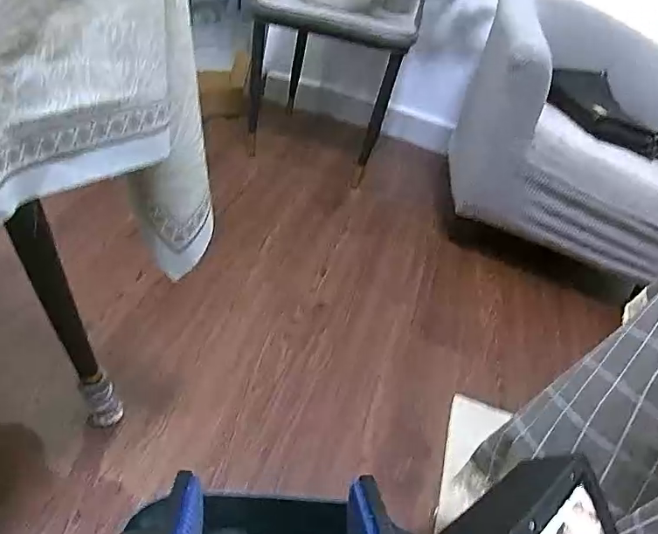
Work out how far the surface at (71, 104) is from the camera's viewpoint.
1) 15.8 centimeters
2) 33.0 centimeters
2)

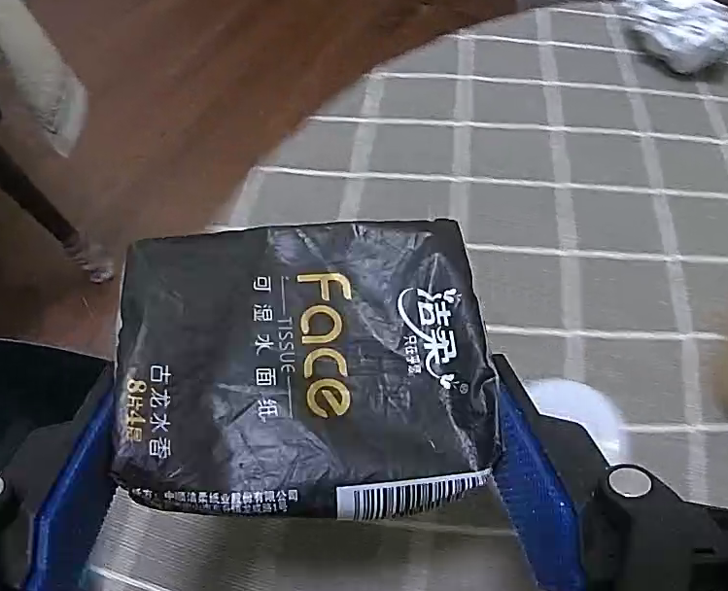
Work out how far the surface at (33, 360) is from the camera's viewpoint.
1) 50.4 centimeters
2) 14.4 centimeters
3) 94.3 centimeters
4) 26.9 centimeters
1)

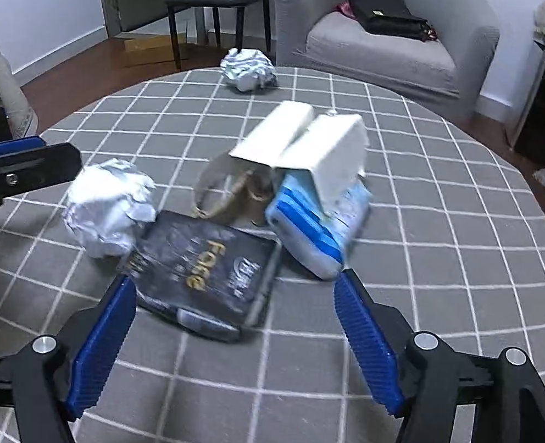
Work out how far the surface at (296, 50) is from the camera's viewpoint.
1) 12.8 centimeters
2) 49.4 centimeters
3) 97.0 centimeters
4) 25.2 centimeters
3)

